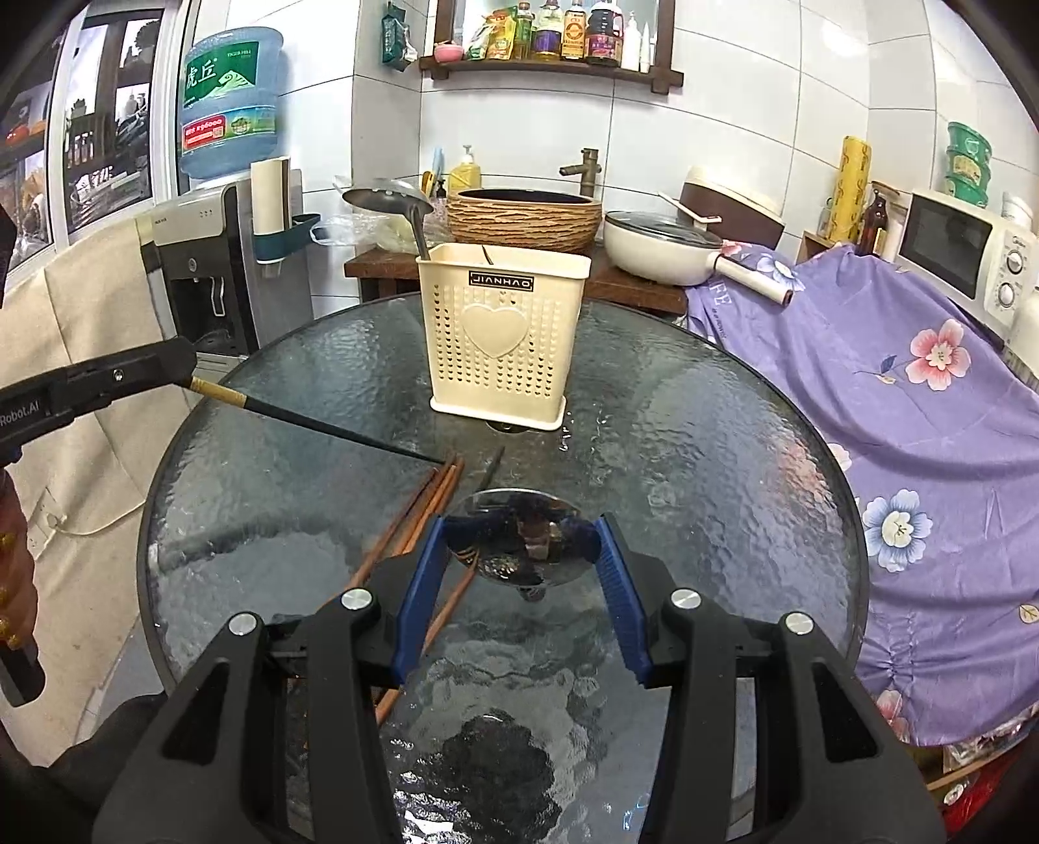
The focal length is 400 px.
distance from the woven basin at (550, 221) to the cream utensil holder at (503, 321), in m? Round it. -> approx. 0.58m
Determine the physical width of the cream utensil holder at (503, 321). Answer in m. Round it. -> approx. 0.14m
